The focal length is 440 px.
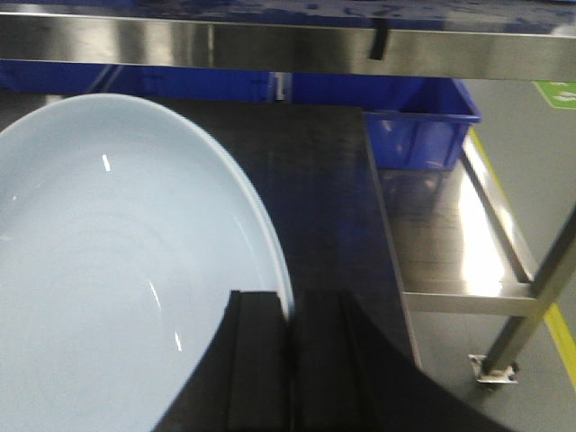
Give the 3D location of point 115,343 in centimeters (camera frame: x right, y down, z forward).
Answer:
(-6.2, 5.0, 16.3)

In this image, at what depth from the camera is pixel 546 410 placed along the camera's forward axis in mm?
1114

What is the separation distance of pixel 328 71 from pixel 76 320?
0.477m

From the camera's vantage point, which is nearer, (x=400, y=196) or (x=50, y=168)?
(x=50, y=168)

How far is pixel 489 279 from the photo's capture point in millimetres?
944

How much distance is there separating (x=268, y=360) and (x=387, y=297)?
285 millimetres

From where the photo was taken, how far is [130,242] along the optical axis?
17.0 centimetres

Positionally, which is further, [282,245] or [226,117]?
[226,117]

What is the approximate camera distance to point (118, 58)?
565mm

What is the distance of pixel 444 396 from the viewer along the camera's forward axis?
74mm

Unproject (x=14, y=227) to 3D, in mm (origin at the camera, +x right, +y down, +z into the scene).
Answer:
(-108, 9, 179)

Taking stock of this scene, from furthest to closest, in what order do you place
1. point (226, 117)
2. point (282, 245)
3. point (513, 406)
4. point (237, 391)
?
point (513, 406), point (226, 117), point (282, 245), point (237, 391)

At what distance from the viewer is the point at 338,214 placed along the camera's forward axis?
437mm

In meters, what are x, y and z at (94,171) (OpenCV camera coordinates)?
(-0.075, -0.013, 0.174)

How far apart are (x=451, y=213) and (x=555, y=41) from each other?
60.9 centimetres

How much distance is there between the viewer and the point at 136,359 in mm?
160

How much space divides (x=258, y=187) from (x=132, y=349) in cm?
31.6

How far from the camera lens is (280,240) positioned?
15.95 inches

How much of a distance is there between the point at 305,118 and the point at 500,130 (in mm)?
1783

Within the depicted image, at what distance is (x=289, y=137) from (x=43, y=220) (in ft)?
1.291

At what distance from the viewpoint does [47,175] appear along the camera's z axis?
0.580ft

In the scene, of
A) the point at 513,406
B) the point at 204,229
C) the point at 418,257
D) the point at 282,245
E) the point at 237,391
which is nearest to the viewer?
the point at 237,391

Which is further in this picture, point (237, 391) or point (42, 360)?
point (42, 360)
